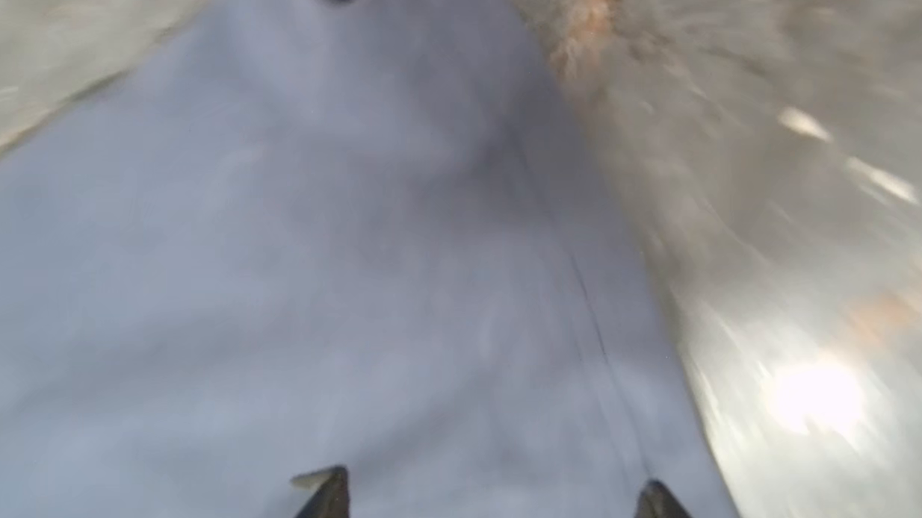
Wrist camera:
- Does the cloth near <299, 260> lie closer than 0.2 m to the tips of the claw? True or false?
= True.
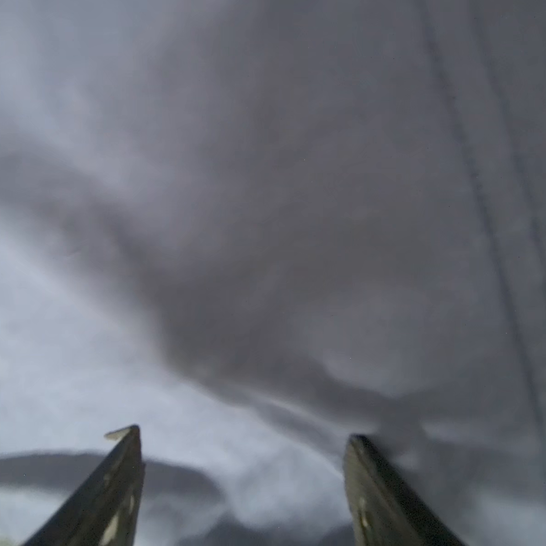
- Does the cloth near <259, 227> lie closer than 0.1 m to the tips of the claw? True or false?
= True.
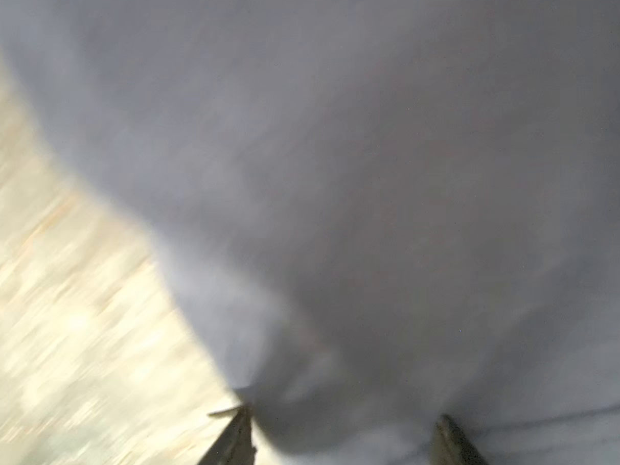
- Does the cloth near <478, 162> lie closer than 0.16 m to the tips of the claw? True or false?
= True.
